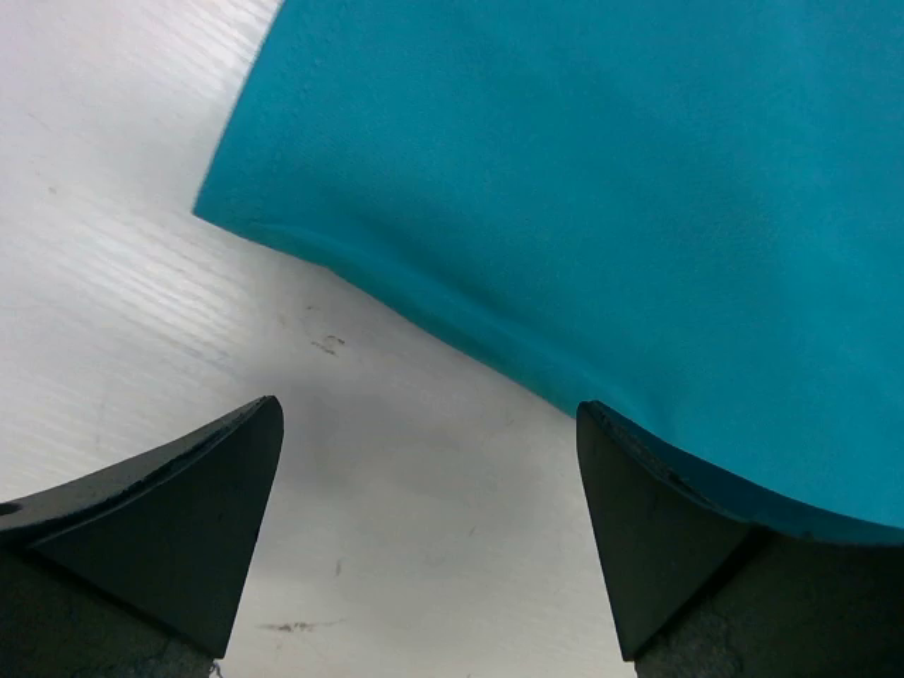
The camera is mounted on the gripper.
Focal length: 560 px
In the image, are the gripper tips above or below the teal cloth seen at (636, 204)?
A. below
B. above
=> A
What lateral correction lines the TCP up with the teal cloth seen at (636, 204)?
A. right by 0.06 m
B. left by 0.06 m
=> A
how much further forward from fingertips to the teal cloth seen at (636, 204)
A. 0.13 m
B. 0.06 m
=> B
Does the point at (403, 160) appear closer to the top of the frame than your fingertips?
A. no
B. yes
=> B
